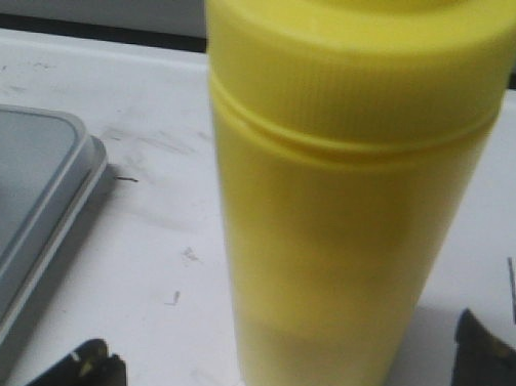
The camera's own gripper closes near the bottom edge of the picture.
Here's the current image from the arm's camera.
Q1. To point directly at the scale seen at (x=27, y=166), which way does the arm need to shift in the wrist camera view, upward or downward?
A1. up

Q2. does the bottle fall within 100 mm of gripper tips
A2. yes

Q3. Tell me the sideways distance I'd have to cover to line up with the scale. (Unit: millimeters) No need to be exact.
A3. 121 mm to the left

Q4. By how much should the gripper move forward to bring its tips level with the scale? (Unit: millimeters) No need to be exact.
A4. 136 mm

